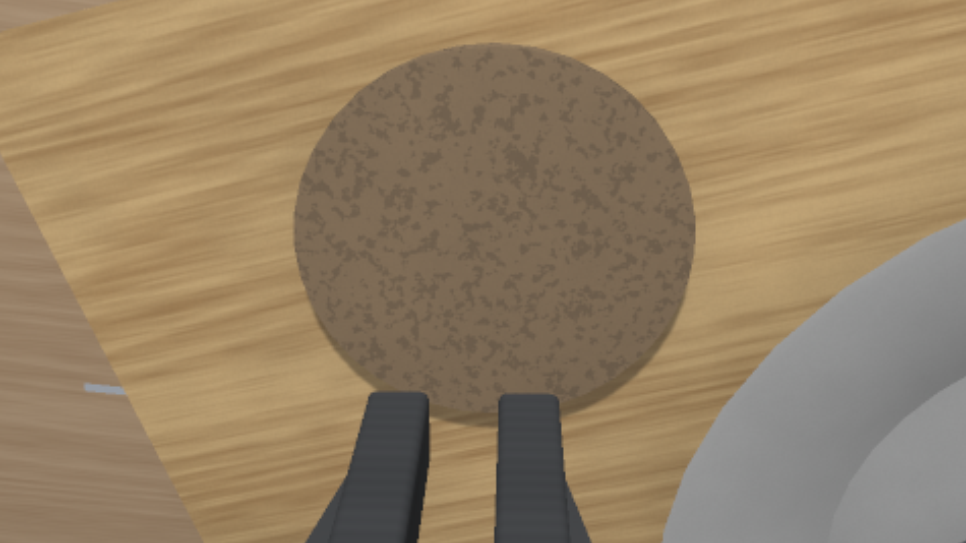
the coaster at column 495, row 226 gripper-relative location: right by 0.003 metres, up by 0.003 metres, forward by 0.068 metres
wrist-cam vertical offset from the gripper's centerline to the surface at column 460, row 167: up by 0.017 metres
lateral move to align with the plate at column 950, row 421: right by 0.116 metres
the surface at column 629, row 214 side relative to gripper (left/right): right
the surface at column 629, row 424 left-right relation to gripper: right
the plate forward separation from the fingertips along the approach axis: 0.068 metres
